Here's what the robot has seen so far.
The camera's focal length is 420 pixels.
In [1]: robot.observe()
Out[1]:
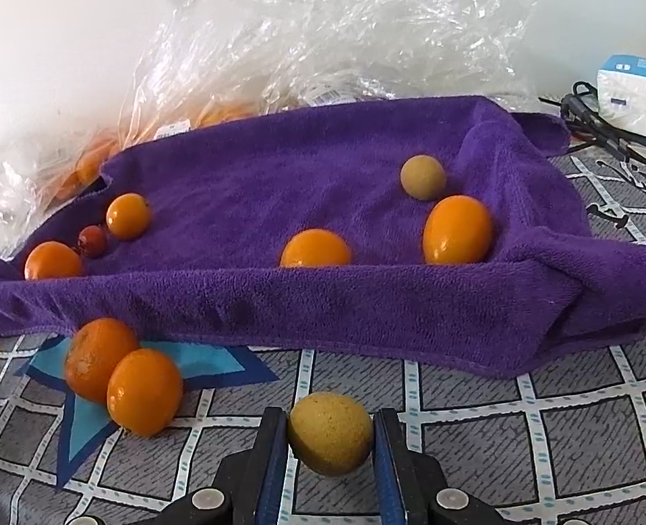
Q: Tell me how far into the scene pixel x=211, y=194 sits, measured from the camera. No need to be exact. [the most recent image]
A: Its depth is about 30 centimeters.
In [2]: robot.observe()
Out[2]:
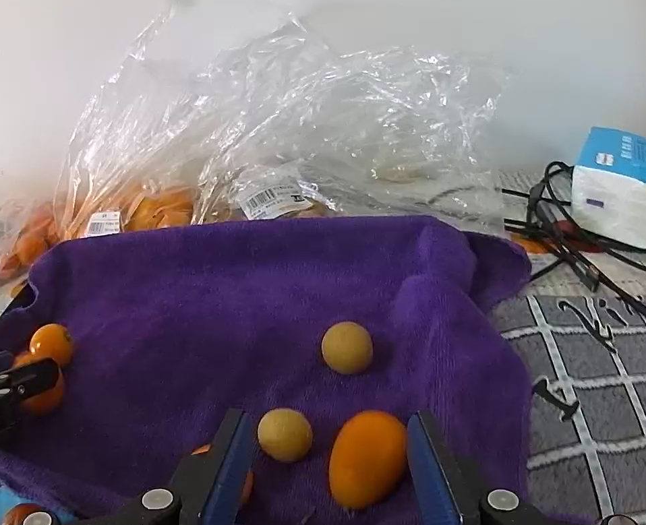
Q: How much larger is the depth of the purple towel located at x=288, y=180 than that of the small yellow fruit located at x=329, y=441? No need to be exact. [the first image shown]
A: Around 19 centimeters deeper.
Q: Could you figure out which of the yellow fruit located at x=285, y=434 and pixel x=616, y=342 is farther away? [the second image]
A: Pixel x=616, y=342 lies farther out.
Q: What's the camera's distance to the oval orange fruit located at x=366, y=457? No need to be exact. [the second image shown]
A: It's about 14 centimeters away.
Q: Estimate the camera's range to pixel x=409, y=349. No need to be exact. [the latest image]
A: Roughly 20 centimeters from the viewpoint.
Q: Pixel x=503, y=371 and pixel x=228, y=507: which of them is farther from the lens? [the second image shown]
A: pixel x=503, y=371
